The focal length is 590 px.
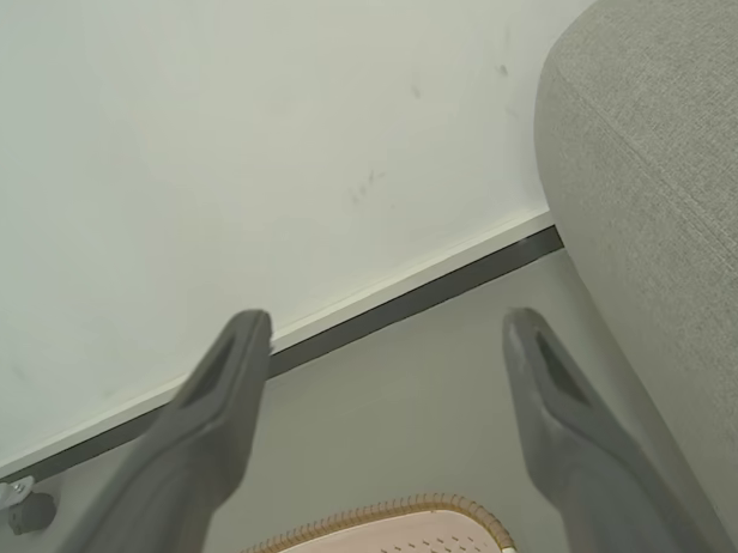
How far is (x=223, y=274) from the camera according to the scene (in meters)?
0.75

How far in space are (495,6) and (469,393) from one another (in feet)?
1.31

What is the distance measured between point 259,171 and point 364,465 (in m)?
0.35

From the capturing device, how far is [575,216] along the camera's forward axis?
41.7 centimetres

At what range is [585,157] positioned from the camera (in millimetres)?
373

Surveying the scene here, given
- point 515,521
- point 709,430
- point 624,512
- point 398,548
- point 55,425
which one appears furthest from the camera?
point 55,425

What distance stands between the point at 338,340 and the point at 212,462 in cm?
73.0

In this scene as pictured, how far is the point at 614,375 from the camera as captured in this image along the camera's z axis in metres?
0.57

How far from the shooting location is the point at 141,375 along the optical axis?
85.1 cm

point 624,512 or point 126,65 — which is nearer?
point 624,512

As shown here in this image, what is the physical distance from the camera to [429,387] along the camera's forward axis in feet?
2.29

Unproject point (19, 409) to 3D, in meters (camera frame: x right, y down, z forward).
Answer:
(-0.513, 0.197, 0.887)

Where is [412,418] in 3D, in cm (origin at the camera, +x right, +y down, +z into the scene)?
(5.2, 16.4, 67.8)

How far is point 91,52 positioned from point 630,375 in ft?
2.00

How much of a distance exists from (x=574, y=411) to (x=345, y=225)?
63.3 centimetres

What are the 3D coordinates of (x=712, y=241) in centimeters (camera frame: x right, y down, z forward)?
(15.5, -1.6, 25.6)

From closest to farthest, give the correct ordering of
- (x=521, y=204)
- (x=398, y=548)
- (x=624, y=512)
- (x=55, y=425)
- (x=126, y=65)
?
(x=624, y=512) < (x=398, y=548) < (x=126, y=65) < (x=521, y=204) < (x=55, y=425)

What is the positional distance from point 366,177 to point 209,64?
0.640ft

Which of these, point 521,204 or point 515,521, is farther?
point 521,204

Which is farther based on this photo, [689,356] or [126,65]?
[126,65]

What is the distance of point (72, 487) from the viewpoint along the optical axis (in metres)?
0.91

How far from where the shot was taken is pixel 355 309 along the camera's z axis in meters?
0.77

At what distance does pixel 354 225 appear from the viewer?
2.327 ft
